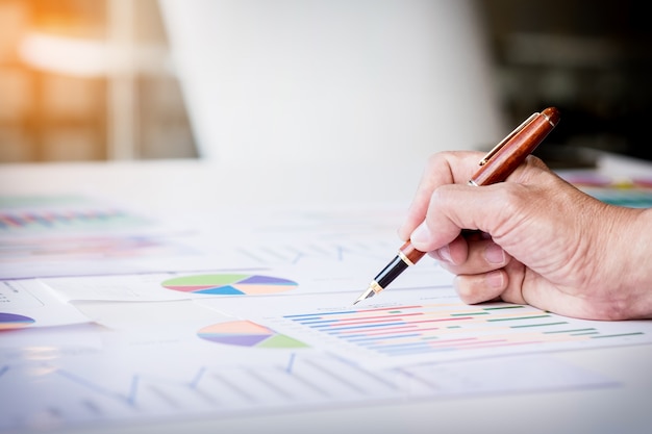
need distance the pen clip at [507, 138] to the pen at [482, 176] approx. 0.021 m
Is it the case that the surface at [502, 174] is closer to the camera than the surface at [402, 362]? no
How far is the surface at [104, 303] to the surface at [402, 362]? approx. 0.161 m
